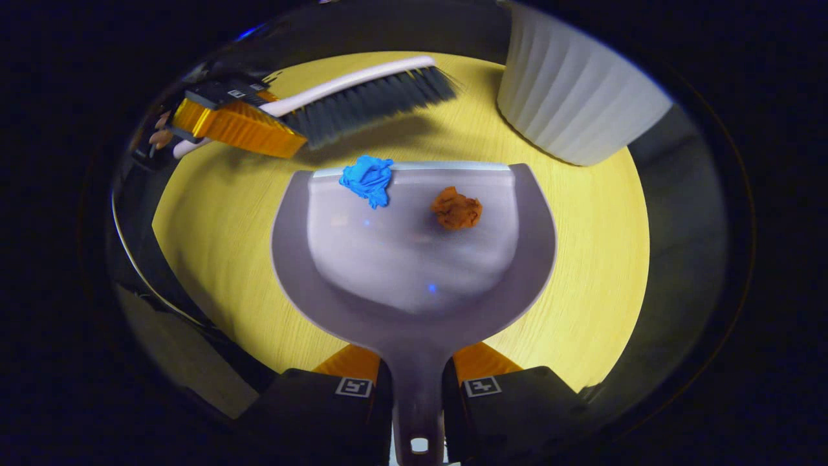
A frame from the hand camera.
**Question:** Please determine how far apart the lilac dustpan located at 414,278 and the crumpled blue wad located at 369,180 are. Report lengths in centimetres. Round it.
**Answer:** 10 centimetres

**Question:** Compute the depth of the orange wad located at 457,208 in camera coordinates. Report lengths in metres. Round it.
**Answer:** 0.16 metres

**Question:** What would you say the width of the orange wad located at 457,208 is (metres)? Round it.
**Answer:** 0.04 metres

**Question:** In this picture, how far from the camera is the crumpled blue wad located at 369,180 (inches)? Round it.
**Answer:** 6 inches

